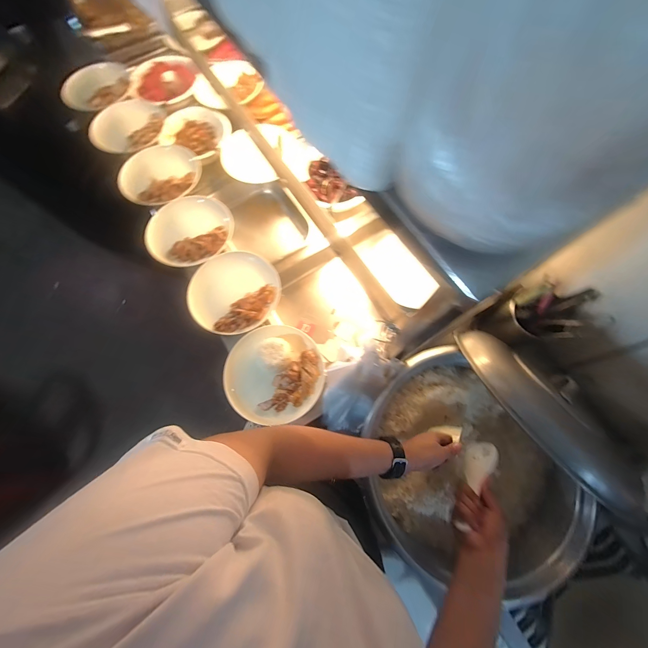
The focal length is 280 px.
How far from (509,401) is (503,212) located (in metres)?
0.386

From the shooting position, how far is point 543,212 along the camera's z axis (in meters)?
0.151

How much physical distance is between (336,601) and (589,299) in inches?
27.28

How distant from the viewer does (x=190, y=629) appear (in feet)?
0.442

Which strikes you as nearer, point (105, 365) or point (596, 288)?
point (596, 288)

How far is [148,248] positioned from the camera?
2.400ft

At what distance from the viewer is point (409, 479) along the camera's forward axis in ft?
1.835

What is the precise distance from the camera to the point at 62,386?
1480mm

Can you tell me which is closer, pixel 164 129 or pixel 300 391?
pixel 300 391

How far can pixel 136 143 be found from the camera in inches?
34.44

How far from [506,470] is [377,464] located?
0.356 metres

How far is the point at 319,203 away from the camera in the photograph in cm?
76.5

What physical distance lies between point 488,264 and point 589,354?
62.1 cm

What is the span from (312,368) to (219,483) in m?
0.408

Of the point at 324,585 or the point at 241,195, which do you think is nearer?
the point at 324,585

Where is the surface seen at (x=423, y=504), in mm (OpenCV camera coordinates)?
(190, 343, 530)

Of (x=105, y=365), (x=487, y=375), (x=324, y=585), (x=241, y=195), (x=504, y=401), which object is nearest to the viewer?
(x=324, y=585)

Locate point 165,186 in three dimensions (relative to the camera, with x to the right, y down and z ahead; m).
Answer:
(-0.455, -0.393, 0.800)

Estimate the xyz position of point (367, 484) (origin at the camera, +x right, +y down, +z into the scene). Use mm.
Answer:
(78, 287, 497)

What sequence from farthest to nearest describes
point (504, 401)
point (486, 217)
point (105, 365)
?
point (105, 365) → point (504, 401) → point (486, 217)

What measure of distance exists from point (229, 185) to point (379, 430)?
800mm

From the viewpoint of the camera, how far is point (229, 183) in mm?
841

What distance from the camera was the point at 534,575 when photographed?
46.1cm
